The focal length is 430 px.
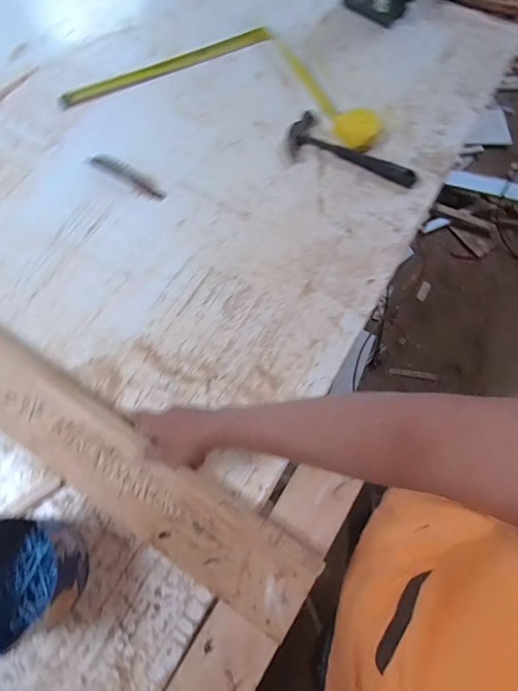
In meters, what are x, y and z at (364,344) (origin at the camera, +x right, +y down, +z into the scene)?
(0.355, -0.003, 1.446)

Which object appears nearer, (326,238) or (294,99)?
(326,238)

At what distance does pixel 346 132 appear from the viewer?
0.789 meters

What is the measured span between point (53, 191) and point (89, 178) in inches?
2.57

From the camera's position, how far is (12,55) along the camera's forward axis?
0.875 m

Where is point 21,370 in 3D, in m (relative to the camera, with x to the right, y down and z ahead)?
(-0.350, 0.037, 0.632)

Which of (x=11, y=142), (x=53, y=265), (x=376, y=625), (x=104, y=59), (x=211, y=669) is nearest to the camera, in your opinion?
(x=376, y=625)

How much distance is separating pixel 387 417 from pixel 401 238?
1.557 ft

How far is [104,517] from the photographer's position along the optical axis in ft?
1.866

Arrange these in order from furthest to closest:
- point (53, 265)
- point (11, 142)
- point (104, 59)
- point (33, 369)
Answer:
point (104, 59), point (11, 142), point (53, 265), point (33, 369)

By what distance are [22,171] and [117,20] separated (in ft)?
1.450

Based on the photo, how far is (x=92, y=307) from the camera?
0.680 metres

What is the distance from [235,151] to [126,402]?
1.625 ft

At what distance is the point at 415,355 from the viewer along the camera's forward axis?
60.15 inches

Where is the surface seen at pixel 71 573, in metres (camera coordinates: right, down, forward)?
(-0.217, 0.263, 0.494)

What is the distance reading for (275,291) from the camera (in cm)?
69.8

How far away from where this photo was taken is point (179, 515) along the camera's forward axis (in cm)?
55.3

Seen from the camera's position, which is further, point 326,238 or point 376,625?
point 326,238

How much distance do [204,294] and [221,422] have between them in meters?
0.287

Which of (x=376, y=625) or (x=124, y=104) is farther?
(x=124, y=104)

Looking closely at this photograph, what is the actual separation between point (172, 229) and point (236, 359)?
0.253m

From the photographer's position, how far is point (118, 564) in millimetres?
550

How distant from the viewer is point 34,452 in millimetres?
583
